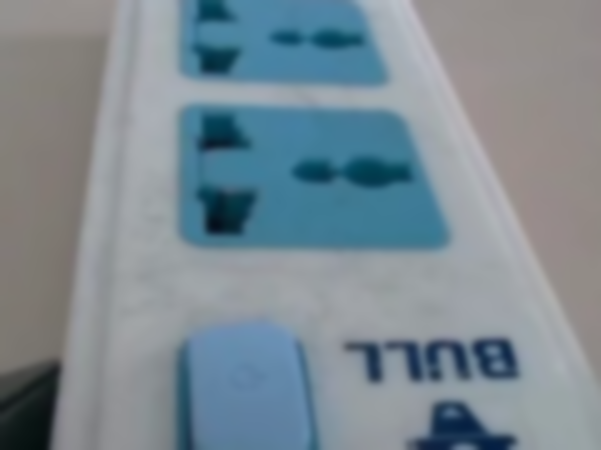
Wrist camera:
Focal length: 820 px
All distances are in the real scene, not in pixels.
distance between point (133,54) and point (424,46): 1.9 inches
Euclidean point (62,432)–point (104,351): 0.4 inches
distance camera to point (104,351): 3.1 inches
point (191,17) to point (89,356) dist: 3.0 inches
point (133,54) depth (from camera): 5.1 inches
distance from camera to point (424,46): 5.6 inches
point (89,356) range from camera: 3.2 inches
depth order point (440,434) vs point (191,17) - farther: point (191,17)
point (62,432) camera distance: 2.8 inches
